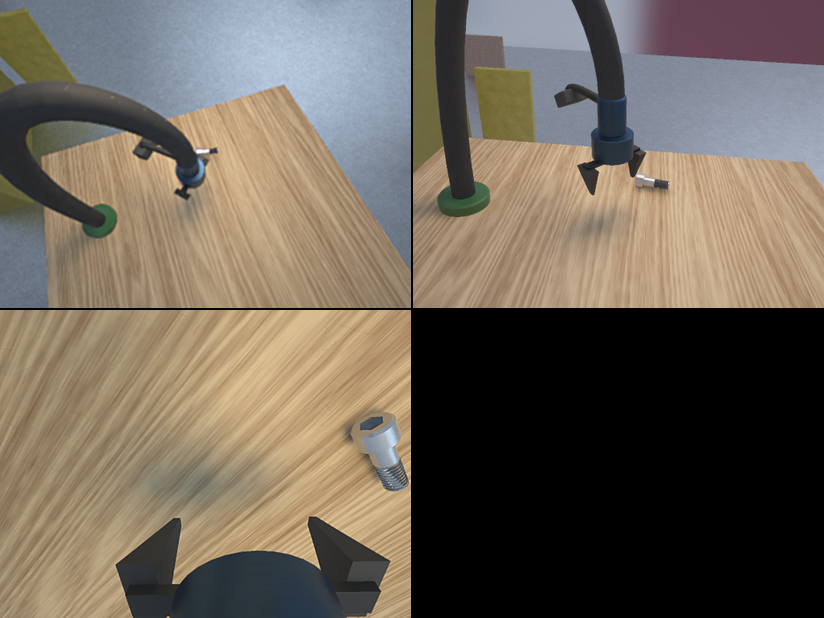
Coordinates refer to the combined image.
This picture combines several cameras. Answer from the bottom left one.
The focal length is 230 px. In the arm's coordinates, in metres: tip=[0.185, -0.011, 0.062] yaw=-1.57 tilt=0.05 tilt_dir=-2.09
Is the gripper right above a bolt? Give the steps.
Bolt: pixel (382, 448)
Where the gripper would land: (236, 474)
Gap right in the picture ≈ 0.105 m
Gap up in the picture ≈ 0.035 m
Picture right, in the arm's axes = (cos(yaw), sin(yaw)) = (cos(-1.57), sin(-1.57)) = (0.001, -1.000)
Picture up, in the arm's axes = (-sin(yaw), cos(yaw)) = (1.000, 0.001)
Move = gap right × picture right + gap up × picture up = 0.105 × (0.001, -1.000) + 0.035 × (1.000, 0.001) = (0.035, -0.105) m
New position = tip + move = (0.185, -0.011) + (0.035, -0.105) = (0.220, -0.116) m
Length of the move = √(0.035² + (-0.105)²) = 0.111 m
Lined up (within 0.02 m)? 0.111 ≥ 0.02, so no
